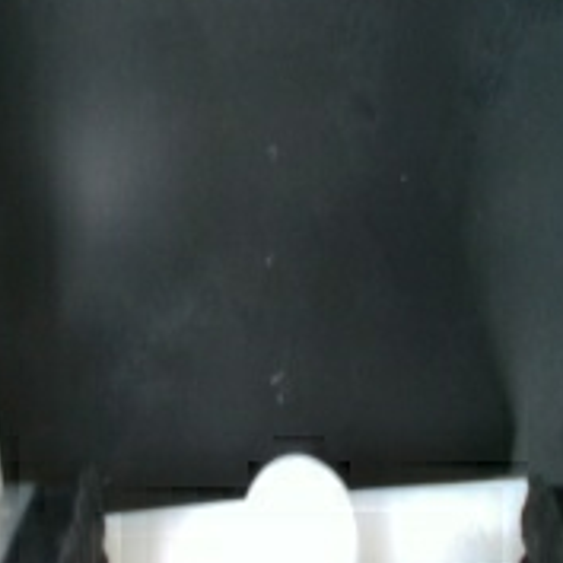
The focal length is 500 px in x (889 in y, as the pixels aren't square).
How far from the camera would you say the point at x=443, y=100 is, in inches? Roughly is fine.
Estimated at 4 inches.
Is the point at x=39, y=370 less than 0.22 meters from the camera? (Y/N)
Y
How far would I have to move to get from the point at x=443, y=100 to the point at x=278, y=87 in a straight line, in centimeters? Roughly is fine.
approx 3 centimeters
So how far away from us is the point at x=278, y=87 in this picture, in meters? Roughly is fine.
It's about 0.09 meters away.
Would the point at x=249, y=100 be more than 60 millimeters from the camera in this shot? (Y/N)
Y
